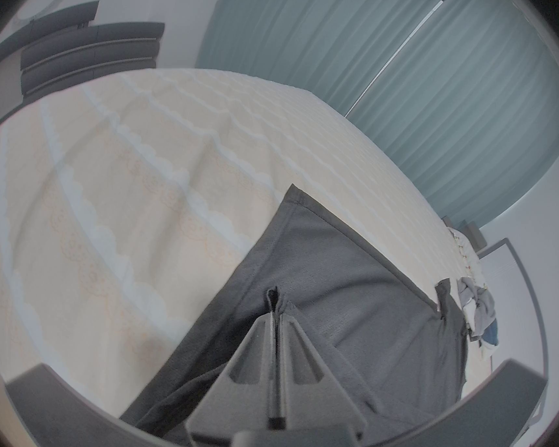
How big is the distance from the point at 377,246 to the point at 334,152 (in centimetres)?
24.2

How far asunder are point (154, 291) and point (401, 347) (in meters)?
0.253

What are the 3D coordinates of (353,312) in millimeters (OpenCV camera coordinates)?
(70, 84, 140)

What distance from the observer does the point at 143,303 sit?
2.95 inches

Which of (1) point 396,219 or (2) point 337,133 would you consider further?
(2) point 337,133

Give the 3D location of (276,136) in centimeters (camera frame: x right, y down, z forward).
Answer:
(-0.5, -14.6, 26.9)

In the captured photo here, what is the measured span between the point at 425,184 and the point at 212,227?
1.687 metres

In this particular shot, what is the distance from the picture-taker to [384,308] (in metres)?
0.164

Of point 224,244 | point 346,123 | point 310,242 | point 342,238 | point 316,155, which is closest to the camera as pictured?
point 224,244

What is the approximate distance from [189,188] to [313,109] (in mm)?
653

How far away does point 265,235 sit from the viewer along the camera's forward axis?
0.144 meters

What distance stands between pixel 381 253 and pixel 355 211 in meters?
0.077

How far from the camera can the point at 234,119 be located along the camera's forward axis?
242 millimetres

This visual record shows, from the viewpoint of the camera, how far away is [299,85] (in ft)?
3.808

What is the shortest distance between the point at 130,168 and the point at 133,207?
4.6 cm

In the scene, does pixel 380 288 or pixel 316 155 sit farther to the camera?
pixel 316 155

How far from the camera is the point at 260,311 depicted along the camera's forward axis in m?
0.105

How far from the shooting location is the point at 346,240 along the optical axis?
193 millimetres

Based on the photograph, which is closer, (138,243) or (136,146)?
(138,243)

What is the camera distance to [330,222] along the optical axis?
0.644 feet

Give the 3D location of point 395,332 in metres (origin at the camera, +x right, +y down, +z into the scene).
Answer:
(0.138, 0.126, 0.152)

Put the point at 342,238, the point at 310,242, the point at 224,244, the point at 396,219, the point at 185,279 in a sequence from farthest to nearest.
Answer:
the point at 396,219 > the point at 342,238 > the point at 310,242 > the point at 224,244 > the point at 185,279

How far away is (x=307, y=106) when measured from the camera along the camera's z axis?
0.566 metres
